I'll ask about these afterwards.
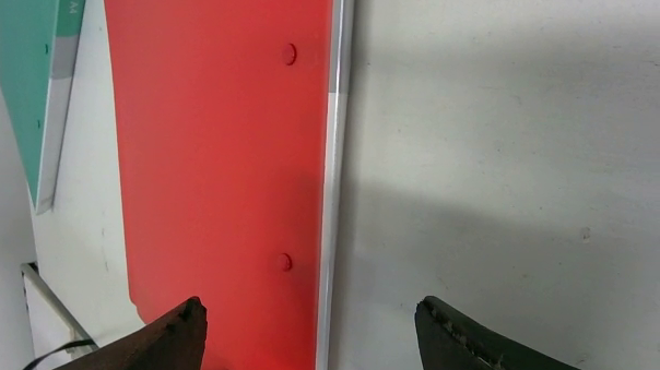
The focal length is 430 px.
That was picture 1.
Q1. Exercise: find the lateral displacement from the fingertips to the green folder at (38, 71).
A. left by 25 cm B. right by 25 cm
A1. A. left by 25 cm

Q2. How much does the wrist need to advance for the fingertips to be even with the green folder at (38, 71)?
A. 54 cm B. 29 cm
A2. B. 29 cm

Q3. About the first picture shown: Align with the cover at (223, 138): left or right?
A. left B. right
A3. A. left

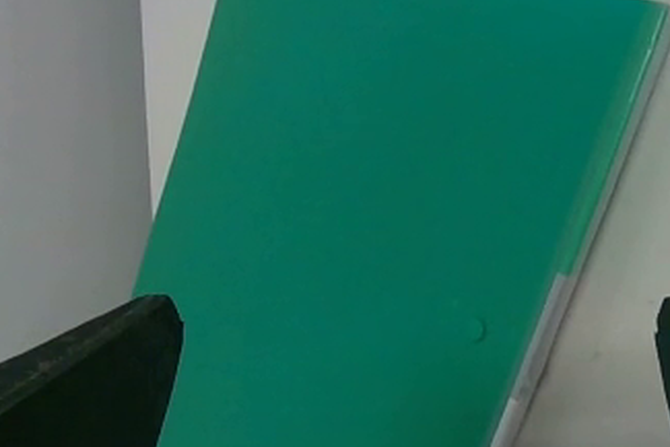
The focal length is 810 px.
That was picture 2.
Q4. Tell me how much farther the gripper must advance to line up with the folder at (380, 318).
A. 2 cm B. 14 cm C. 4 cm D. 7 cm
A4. D. 7 cm

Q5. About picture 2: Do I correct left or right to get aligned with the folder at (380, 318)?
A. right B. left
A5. B. left

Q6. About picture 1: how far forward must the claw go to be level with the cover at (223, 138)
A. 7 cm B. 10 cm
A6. B. 10 cm

